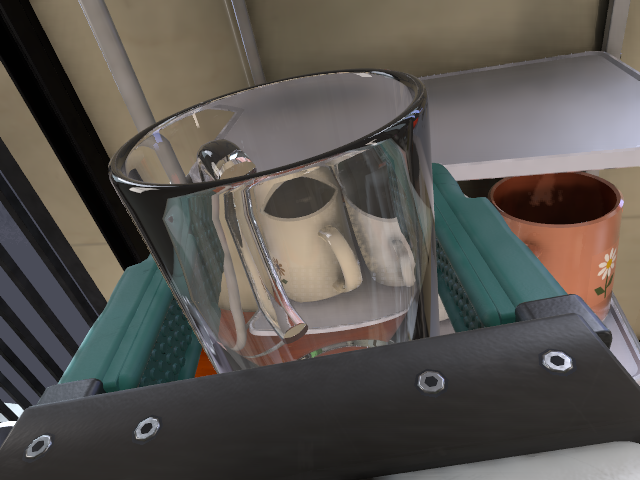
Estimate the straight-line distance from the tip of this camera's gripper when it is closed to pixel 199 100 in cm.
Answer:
34.6

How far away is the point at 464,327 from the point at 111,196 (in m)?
0.507

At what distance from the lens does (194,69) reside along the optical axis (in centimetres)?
42.3

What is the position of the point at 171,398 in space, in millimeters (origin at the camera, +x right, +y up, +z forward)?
(-24, -26, 67)

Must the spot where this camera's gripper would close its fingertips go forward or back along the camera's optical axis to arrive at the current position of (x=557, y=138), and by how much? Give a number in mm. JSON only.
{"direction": "forward", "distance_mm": 64}

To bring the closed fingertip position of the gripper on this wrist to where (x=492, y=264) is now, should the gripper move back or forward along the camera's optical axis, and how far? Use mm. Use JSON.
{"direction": "back", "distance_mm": 62}

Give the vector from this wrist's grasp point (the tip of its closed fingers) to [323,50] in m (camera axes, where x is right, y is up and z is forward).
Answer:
(0.007, 0.171, 0.232)

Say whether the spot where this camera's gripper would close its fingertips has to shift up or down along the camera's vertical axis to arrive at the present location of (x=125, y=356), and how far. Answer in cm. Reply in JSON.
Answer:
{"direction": "down", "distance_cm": 3.3}

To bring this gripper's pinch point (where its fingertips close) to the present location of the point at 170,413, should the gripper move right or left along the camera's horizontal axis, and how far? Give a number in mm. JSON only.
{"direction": "left", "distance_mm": 19}

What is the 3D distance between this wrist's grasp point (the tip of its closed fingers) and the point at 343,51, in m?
0.286

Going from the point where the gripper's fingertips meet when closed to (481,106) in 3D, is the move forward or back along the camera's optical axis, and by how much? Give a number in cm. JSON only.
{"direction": "forward", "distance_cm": 12.7}

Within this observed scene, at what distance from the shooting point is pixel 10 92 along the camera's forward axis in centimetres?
48.8

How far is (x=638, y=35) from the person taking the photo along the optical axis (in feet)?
1.078

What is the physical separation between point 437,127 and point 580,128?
7.9cm

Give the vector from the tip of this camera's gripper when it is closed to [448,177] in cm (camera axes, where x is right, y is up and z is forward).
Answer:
(4.5, 1.3, -2.3)

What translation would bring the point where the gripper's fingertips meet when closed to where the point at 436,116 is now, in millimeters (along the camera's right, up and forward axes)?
(84, 78, 129)

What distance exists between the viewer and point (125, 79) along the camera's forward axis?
0.222 meters

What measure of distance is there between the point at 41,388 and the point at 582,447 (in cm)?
142.5

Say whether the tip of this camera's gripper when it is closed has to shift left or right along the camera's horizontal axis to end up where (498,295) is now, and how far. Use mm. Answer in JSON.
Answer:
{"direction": "right", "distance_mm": 41}

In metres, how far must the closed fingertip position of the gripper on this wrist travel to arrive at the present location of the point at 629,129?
0.179
